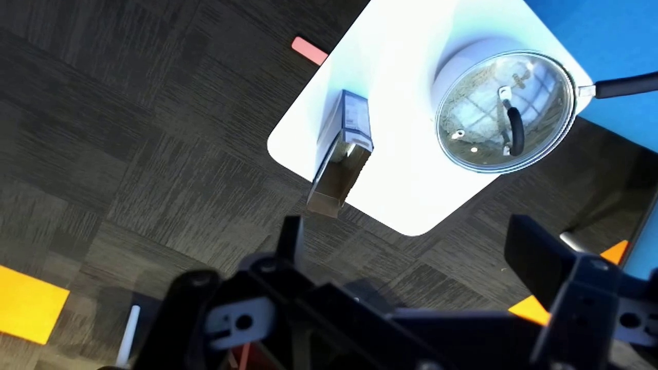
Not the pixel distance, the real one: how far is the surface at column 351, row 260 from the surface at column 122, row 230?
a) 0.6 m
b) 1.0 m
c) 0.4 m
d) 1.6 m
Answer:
b)
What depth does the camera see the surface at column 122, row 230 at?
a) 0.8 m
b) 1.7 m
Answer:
b)
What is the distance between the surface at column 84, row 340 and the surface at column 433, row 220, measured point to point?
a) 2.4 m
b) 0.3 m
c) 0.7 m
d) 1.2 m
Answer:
a)
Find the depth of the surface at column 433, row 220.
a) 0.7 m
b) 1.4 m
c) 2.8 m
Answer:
a)
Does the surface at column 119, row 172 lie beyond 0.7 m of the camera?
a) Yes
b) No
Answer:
a)
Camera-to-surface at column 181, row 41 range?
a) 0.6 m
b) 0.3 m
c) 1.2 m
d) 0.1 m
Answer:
c)
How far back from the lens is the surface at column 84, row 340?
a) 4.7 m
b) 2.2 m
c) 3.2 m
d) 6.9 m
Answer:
b)
